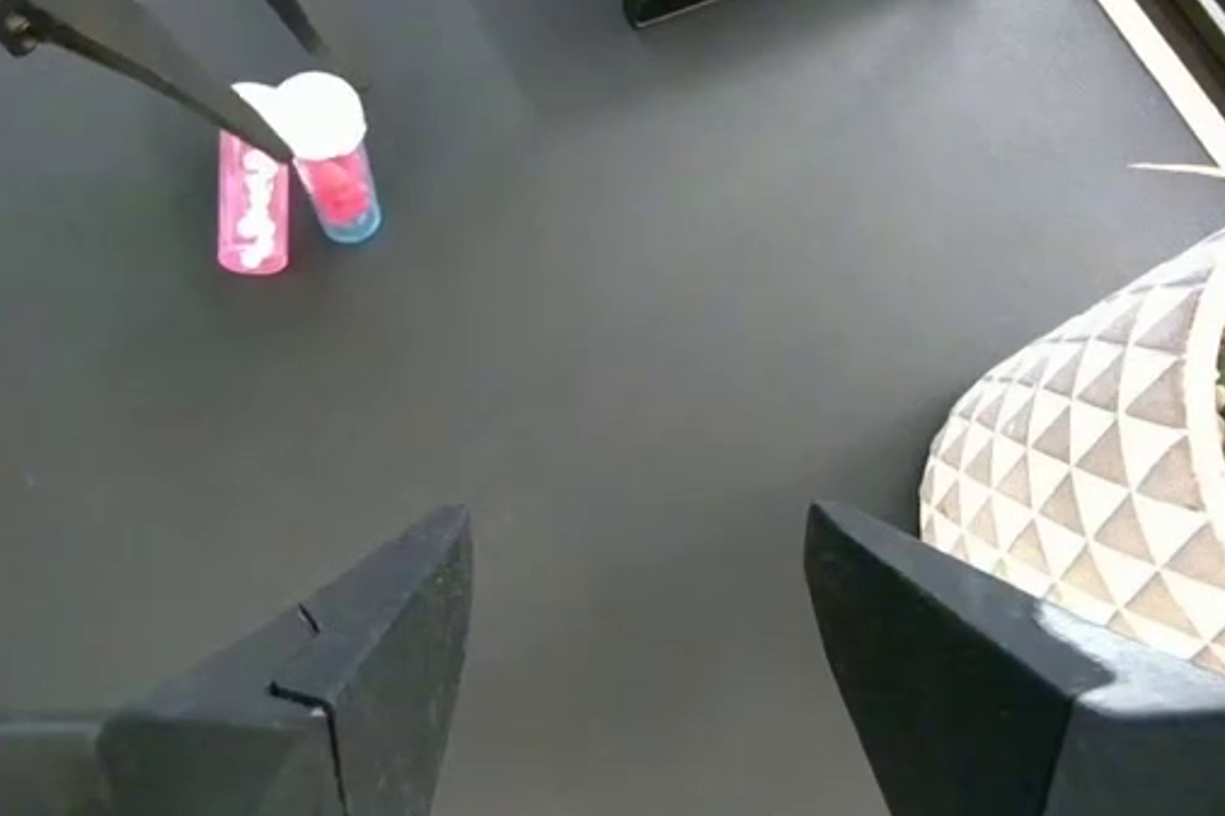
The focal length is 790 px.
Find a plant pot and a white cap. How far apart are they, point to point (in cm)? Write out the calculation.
Plant pot: pixel (1080, 502), depth ≈ 18.4 cm
White cap: pixel (311, 110), depth ≈ 23.0 cm
Offset in the image plane ≈ 22.5 cm
Depth offset = 23.0 − 18.4 = 4.6 cm
Straight-line distance = √(offset in the image plane² + depth offset²) = √(22.5² + 4.6²) = 23.0 cm
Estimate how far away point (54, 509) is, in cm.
25.8
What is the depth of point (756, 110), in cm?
31.1
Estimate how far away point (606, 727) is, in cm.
24.8
